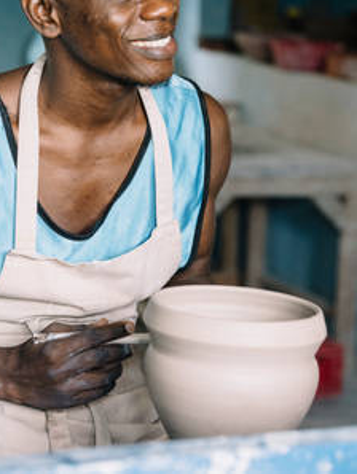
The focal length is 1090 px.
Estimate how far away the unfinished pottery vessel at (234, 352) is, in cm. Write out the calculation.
Edge pixels: (144, 363), (318, 365)
Actual span ~ 20.5 cm
Span in pixels = sqrt((318 - 144)**2 + (365 - 363)**2) = 174 px
Distance from the camera = focal length * actual span / span in pixels = 1090 * 20.5 / 174 = 128.4 cm
